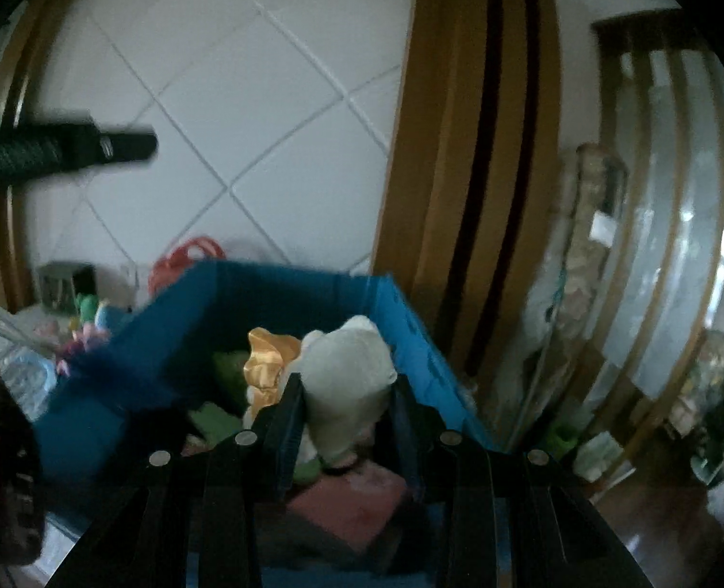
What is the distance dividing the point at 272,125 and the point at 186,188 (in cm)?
31.4

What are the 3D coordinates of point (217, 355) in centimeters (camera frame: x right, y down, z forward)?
(-30.5, 12.8, 56.3)

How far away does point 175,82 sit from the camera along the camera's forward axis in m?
0.585

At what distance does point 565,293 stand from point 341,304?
2.476ft

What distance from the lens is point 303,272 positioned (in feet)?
2.019

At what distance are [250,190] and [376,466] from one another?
75.1 centimetres

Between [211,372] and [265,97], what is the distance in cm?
72.8

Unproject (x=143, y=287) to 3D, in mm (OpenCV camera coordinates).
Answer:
(-738, -31, 804)

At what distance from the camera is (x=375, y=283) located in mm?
638

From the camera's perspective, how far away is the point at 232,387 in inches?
20.34

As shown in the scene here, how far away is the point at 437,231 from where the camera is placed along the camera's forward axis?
0.728 metres

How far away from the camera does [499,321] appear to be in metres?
0.851

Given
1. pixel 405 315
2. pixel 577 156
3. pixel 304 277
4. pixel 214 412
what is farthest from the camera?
pixel 577 156

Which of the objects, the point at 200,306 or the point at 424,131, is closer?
the point at 200,306

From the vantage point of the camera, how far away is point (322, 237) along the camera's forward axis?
2.751 ft

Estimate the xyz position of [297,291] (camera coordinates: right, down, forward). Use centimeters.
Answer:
(-13.9, -0.6, 62.5)

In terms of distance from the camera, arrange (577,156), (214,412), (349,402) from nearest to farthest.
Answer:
(349,402)
(214,412)
(577,156)

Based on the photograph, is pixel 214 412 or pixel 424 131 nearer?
pixel 214 412

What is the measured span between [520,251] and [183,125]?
105.6 cm

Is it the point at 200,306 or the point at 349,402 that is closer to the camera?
the point at 349,402

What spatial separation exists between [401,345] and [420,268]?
1.236 feet

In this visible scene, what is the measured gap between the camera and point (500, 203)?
71.3 centimetres

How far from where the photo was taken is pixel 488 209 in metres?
0.718
